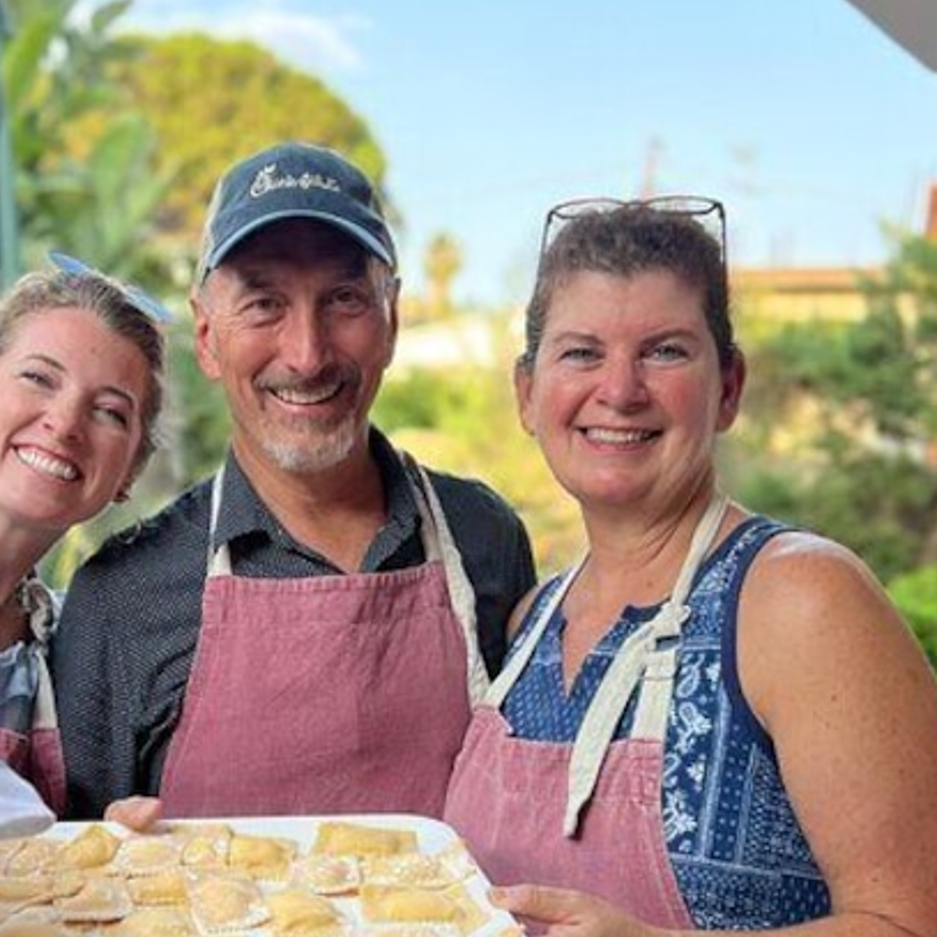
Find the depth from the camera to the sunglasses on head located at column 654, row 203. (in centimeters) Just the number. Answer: 155
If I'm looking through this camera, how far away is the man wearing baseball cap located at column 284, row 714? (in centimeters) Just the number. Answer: 179
